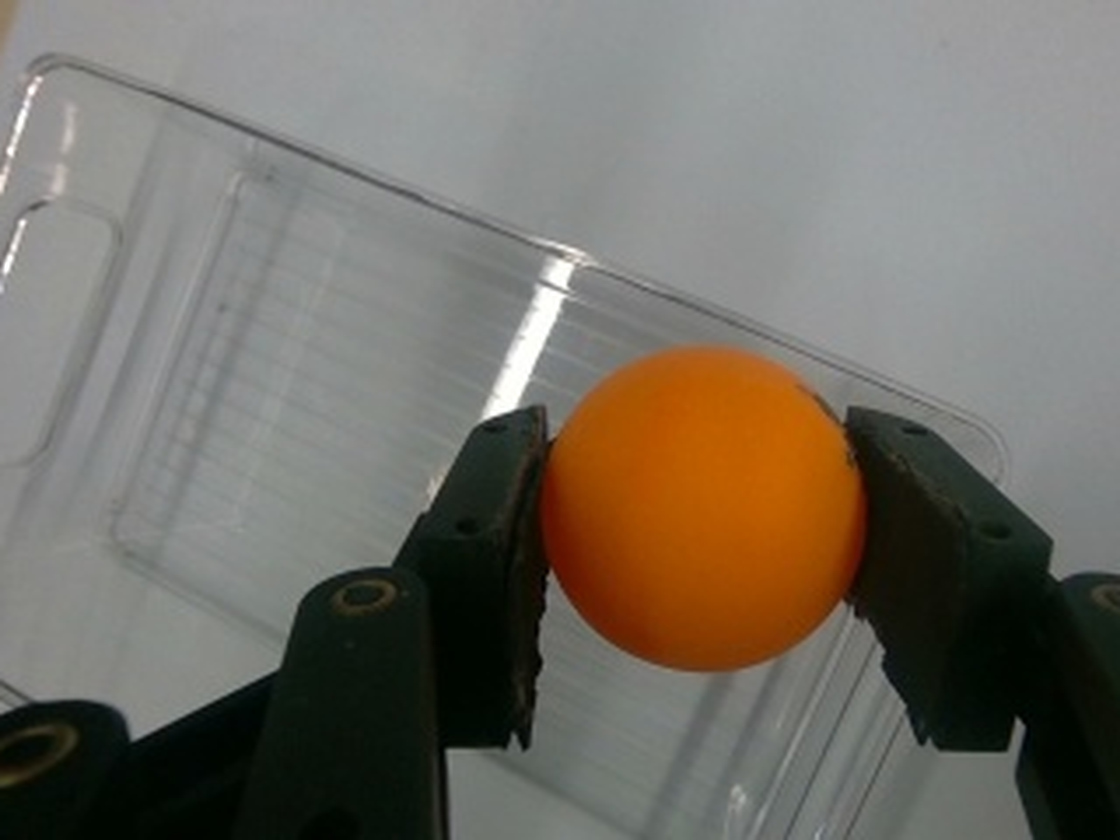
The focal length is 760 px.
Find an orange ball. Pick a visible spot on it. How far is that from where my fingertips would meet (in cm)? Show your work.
Where the fingertips would meet: at (694, 470), depth ≈ 11.4 cm
Orange ball: at (705, 502), depth ≈ 7.5 cm
Ahead = object depth − fingertip depth = 7.5 − 11.4 = -3.9 cm
Right of the fingertips ≈ -0.2 cm
Down from the fingertips ≈ 0.1 cm
Straight-line distance = √(ahead² + right² + down²) = √((-3.9)² + (-0.2)² + 0.1²) = 3.9 cm
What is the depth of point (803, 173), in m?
0.234
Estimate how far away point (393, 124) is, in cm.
26.4
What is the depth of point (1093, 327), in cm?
21.7
